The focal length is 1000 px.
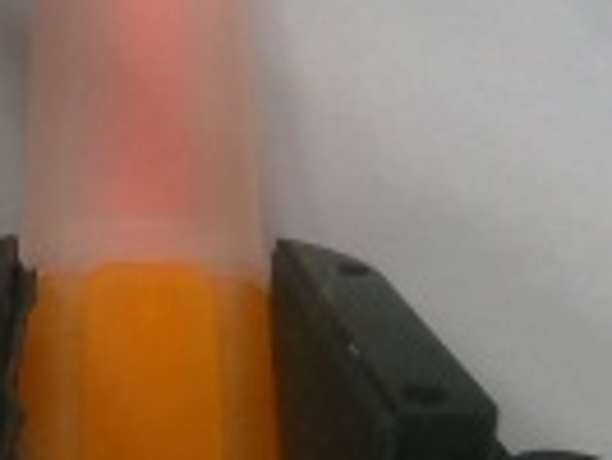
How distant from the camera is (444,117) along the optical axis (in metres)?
0.147

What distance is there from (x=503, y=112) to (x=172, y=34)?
61 mm

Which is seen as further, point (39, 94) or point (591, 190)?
point (591, 190)

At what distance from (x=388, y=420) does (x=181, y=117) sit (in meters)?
0.038

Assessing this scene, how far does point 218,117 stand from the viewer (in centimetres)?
9.8

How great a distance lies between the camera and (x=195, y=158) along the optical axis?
94mm

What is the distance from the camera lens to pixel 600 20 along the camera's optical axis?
15.7 cm

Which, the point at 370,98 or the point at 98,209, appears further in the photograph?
the point at 370,98

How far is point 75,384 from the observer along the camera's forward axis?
0.258 feet

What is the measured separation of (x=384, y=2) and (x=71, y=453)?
0.324ft

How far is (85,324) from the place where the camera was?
0.081m

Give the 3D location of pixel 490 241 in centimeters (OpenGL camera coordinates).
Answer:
(2.2, -0.2, -13.8)

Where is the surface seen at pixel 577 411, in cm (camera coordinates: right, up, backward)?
(3.0, -2.1, -12.8)

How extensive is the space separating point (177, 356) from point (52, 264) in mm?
15

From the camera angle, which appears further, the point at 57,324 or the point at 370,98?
the point at 370,98

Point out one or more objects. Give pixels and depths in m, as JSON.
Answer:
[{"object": "highlighter", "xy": [149, 186], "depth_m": 0.091}]

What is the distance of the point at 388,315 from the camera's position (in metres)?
0.084

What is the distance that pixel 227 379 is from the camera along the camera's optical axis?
0.270ft
